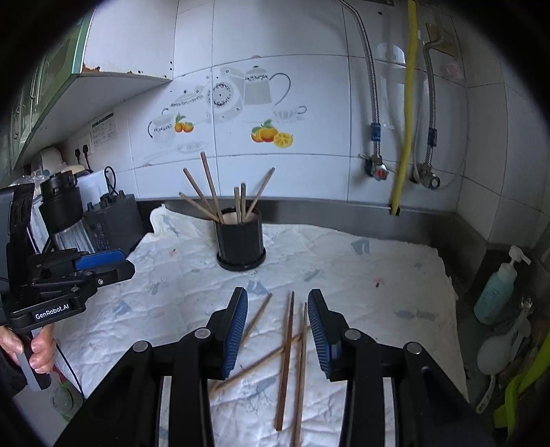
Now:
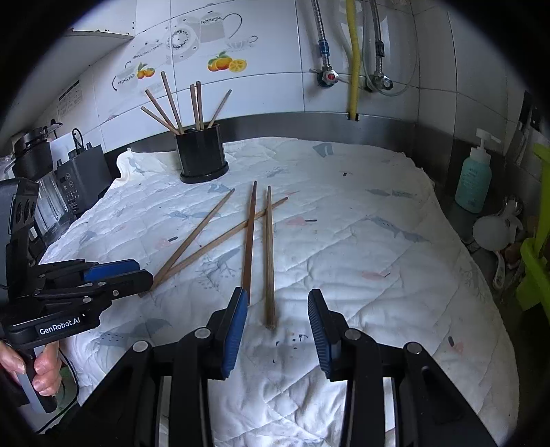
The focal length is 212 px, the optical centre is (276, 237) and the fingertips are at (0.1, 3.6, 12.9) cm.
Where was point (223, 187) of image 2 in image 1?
[260, 286]
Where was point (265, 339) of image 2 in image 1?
out of view
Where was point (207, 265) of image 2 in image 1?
[247, 388]
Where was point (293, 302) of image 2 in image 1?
[313, 432]
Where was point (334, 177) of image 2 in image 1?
[367, 289]
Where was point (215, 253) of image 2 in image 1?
[254, 378]
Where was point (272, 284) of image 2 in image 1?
[300, 417]
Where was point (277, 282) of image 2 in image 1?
[304, 415]
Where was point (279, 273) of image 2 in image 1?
[306, 408]
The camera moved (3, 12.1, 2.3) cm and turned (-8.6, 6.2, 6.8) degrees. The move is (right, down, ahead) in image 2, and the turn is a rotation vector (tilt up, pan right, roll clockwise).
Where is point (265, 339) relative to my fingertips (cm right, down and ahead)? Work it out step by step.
Match in image 1: out of view, so can't triangulate
Depth: about 12.8 cm
Right of the camera: about -0.7 cm
Down from the camera: about 6.8 cm
Offset = (right, down, depth) - fingertips = (-0.7, 6.8, 12.8) - (0.1, 3.6, 12.9) = (-0.8, 3.2, -0.1) cm
Is that point where the fingertips would close? no
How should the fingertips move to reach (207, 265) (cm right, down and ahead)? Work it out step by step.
Match in image 1: (247, 388)
Lens distortion: too large to triangulate
Depth: about 19.3 cm
Right of the camera: about -6.6 cm
Down from the camera: about 2.7 cm
Offset = (right, down, depth) - fingertips = (-6.6, 2.7, 19.3) - (0.1, 3.6, 12.9) = (-6.7, -0.9, 6.4) cm
Is that point where the fingertips would close? no
